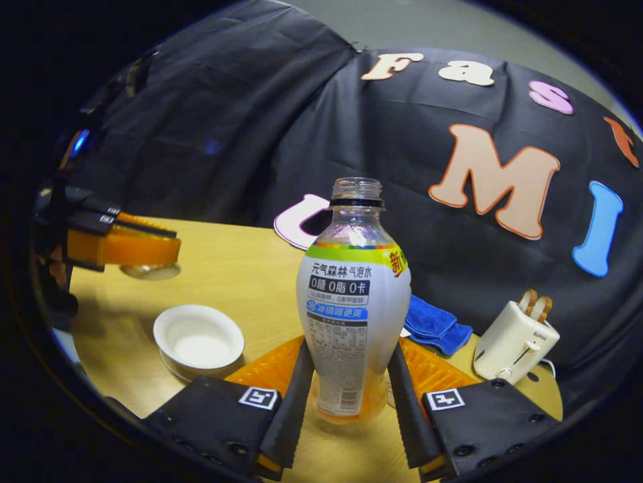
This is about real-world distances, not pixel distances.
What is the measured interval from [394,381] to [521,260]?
69.1 centimetres

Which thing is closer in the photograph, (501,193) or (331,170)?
(501,193)

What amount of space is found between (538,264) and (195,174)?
1.32m

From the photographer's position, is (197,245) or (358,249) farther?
(197,245)

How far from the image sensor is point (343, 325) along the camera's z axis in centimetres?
9.1

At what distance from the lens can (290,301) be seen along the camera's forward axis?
1.136 ft

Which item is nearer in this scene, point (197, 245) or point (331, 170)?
point (197, 245)

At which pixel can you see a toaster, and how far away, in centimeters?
(514, 342), 24.4 centimeters

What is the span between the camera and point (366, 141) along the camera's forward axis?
807 millimetres

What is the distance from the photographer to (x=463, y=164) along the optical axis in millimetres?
566

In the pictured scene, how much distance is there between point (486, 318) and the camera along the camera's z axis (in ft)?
1.67

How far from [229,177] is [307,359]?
0.94 metres

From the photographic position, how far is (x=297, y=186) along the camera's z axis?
98.3 cm

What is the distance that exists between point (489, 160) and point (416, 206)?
1.112 ft

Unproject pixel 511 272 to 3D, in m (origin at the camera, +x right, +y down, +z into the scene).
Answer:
(0.599, 0.109, 0.476)

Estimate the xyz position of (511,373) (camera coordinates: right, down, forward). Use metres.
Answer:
(0.366, 0.307, 0.216)

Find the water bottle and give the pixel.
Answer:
(353, 302)

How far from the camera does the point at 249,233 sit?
602 mm

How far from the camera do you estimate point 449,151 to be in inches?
23.82
